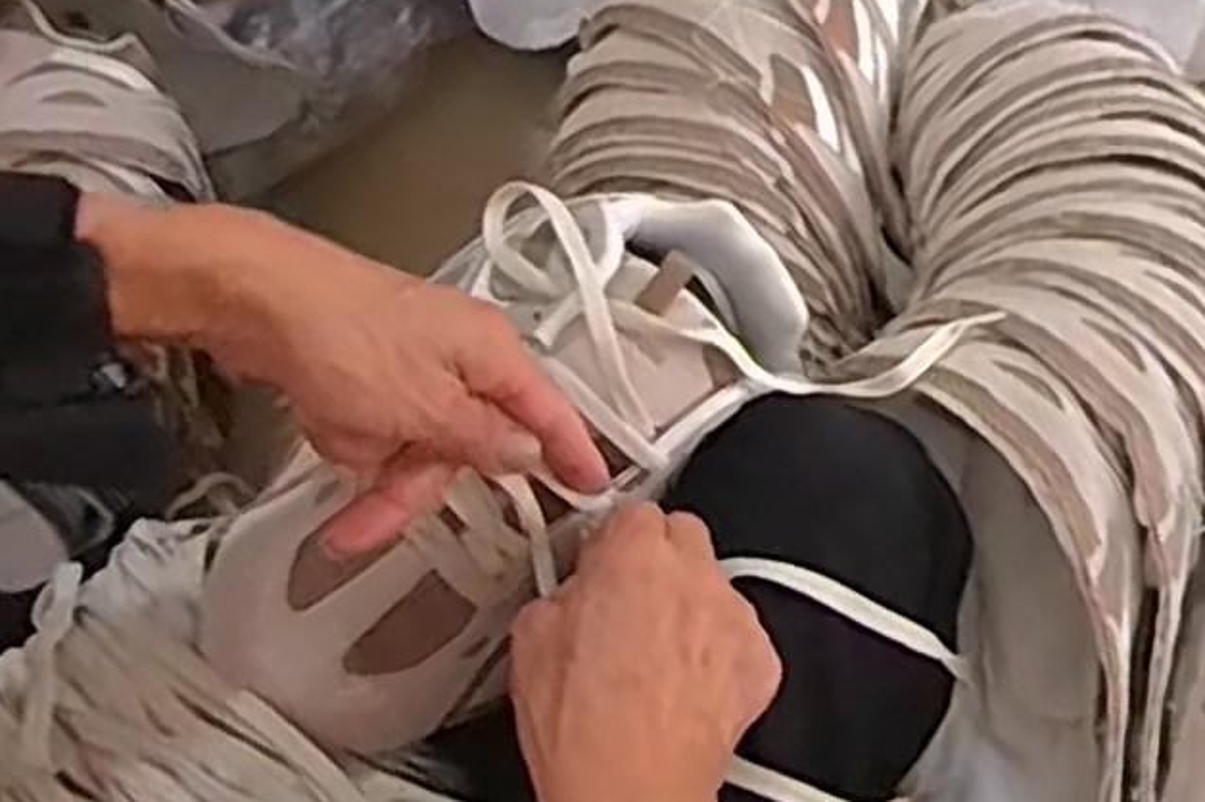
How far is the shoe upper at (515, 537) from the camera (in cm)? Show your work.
Edges: (725, 203), (302, 729)
True span ≈ 24.5 cm
Span in the image = √((725 − 302)² + (729 − 203)²) = 675 px
Focal length ≈ 1340 px
Distance = focal length × true span / span in the image = 1340 × 24.5 / 675 = 48.6 cm
